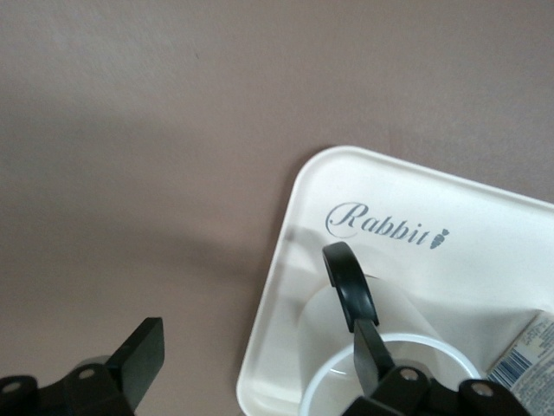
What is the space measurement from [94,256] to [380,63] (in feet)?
0.781

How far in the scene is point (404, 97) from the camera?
22.1cm

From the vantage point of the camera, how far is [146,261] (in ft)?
0.793

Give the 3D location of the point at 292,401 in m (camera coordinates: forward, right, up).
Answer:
(0.260, 0.010, -0.148)

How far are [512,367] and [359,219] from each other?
0.159 meters

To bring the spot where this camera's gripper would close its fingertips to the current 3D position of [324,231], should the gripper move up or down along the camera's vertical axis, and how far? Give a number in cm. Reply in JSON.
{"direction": "up", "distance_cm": 4.8}

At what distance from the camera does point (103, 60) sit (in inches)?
8.45

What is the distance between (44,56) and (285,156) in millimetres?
168

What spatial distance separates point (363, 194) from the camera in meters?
0.229

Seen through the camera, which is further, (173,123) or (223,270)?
(223,270)

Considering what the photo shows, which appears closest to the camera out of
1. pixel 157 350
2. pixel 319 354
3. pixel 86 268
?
pixel 157 350

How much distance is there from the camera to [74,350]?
0.255m

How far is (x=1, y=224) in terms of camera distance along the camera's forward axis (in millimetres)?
235

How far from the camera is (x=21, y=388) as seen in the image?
0.320 ft

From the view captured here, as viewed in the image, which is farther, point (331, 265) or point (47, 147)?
point (47, 147)

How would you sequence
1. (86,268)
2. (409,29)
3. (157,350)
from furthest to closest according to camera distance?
(86,268) → (409,29) → (157,350)

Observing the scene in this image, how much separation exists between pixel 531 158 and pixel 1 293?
391mm

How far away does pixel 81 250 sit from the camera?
240mm

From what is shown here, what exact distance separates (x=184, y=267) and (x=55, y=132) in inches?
4.95

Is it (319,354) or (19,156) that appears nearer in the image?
(319,354)

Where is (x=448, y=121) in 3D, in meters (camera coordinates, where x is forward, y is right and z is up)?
(0.224, 0.114, 0.060)

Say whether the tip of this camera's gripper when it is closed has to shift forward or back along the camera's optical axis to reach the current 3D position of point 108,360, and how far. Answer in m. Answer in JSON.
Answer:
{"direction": "back", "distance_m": 0.048}

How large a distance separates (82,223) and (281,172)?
14.5 cm

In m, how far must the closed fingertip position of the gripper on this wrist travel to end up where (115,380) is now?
0.069

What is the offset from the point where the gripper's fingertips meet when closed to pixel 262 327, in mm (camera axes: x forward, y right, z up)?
(82, -2, -23)

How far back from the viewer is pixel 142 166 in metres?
0.228

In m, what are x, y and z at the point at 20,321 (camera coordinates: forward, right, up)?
(0.250, -0.195, -0.082)
